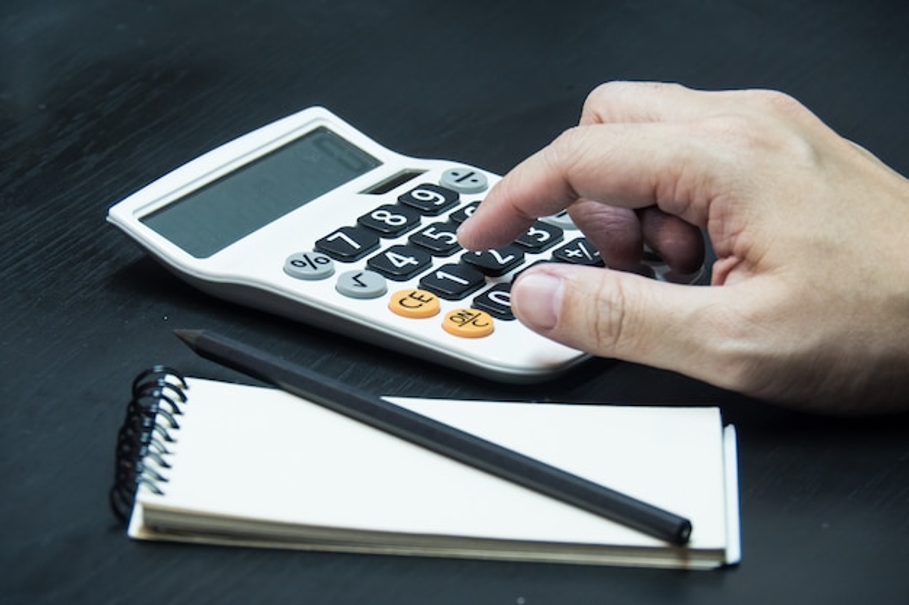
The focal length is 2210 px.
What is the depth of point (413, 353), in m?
0.671
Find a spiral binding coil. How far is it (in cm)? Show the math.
Location: (147, 435)
Opposite edges: (121, 520), (167, 367)
Span in pixels = sqrt((167 - 121)**2 + (520 - 367)**2) = 160 px
Real span ~ 4.5 cm
Depth = focal length * real span / span in pixels = 2210 * 4.5 / 160 = 62.2 cm
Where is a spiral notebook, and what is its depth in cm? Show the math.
Location: (416, 486)
Opposite edges: (119, 464), (734, 491)
Span in pixels = sqrt((734 - 119)**2 + (491 - 464)**2) = 616 px
Real span ~ 16.9 cm
Depth = focal length * real span / span in pixels = 2210 * 16.9 / 616 = 60.6 cm
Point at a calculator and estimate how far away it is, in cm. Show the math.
Location: (356, 243)
Opposite edges: (147, 186), (691, 277)
Span in pixels = sqrt((691 - 147)**2 + (277 - 186)**2) = 552 px
Real span ~ 17.7 cm
Depth = focal length * real span / span in pixels = 2210 * 17.7 / 552 = 70.9 cm
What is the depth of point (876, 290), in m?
0.635
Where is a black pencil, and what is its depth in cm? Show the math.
Location: (440, 438)
Opposite edges: (179, 334), (689, 534)
Span in pixels = sqrt((689 - 179)**2 + (534 - 334)**2) = 548 px
Real span ~ 15.3 cm
Depth = focal length * real span / span in pixels = 2210 * 15.3 / 548 = 61.7 cm
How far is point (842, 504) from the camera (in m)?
0.625
